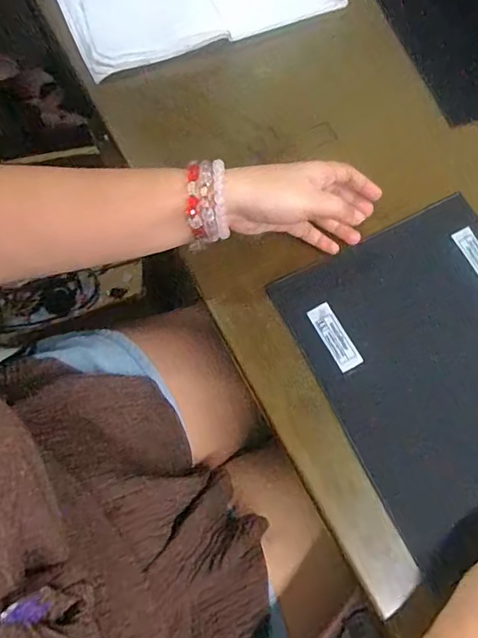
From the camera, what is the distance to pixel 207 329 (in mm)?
534

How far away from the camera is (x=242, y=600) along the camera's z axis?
0.431 m

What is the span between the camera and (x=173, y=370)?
512mm

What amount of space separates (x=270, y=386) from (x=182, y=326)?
0.508 ft

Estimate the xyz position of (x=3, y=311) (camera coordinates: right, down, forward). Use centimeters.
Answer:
(-53.4, -4.4, 119.6)

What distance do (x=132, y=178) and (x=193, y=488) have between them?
254 millimetres

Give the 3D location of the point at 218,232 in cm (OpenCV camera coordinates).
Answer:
(-1.3, -7.1, 36.1)

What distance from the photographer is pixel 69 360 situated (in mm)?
483

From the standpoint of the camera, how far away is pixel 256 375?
0.419 m

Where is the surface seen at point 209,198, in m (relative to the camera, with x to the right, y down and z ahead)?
(-0.019, -0.090, 0.335)

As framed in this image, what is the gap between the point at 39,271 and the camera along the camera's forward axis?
0.363m

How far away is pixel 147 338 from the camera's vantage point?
52.1cm

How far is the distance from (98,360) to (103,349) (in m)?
0.016

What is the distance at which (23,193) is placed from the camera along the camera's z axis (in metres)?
0.332

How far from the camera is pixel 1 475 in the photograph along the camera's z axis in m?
0.230
